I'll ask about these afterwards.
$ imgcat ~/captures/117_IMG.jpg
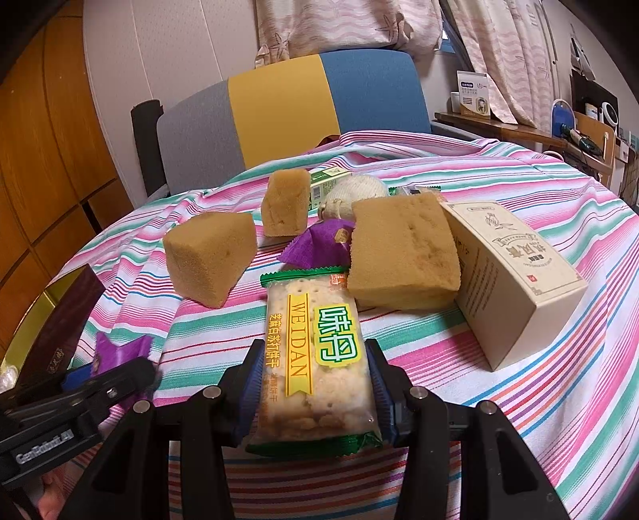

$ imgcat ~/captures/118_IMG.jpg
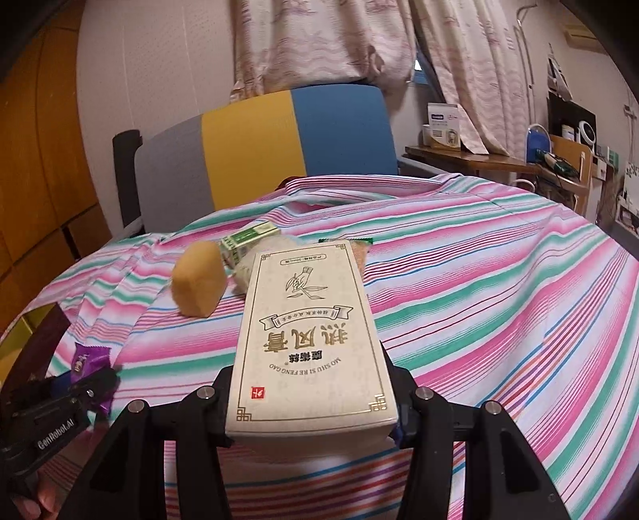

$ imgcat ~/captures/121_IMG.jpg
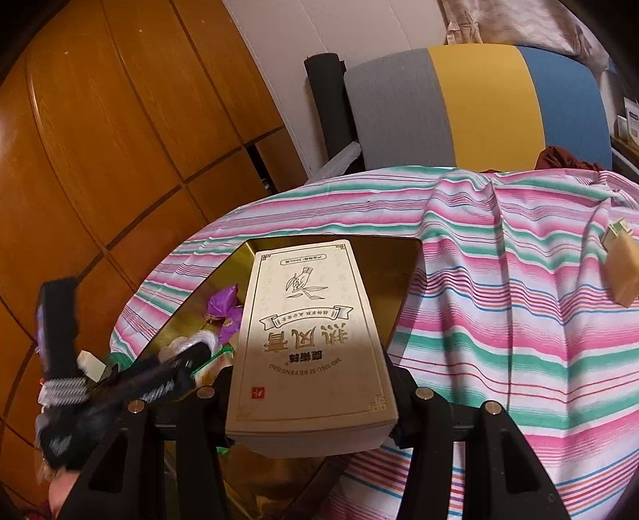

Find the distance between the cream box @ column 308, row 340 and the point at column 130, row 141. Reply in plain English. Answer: The real-world distance between the cream box @ column 308, row 340 and the point at column 130, row 141 is approximately 92.0 cm.
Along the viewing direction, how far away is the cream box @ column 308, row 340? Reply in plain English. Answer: Relative to the camera, the cream box @ column 308, row 340 sits at a depth of 8.9 cm.
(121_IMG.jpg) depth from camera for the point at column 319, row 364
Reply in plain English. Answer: The distance from the camera to the point at column 319, row 364 comes out to 8.1 cm.
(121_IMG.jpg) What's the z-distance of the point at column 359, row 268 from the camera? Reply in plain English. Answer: Relative to the camera, the point at column 359, row 268 sits at a depth of 28.7 cm.
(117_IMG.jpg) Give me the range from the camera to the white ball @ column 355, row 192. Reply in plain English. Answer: From the lens, the white ball @ column 355, row 192 is about 19.9 cm away.
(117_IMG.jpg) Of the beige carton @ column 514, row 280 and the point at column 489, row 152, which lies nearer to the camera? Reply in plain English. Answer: Checking the beige carton @ column 514, row 280 against the point at column 489, row 152, the one with less depth is the beige carton @ column 514, row 280.
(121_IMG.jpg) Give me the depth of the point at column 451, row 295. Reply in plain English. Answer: The point at column 451, row 295 appears at a camera distance of 19.1 cm.
